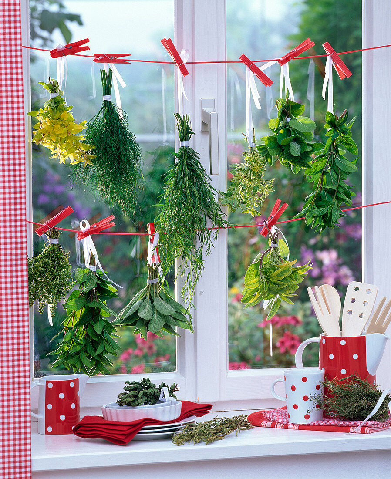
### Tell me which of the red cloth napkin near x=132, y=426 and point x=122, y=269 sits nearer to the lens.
The red cloth napkin near x=132, y=426 is the nearer one.

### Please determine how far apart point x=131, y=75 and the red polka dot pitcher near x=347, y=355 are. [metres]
Approximately 0.698 metres.

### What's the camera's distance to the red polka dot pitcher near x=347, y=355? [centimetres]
It's roughly 151.8 centimetres from the lens.

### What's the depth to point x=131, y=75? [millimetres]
That's 1667 millimetres.

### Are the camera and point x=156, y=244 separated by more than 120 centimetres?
yes

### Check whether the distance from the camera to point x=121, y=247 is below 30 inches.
no

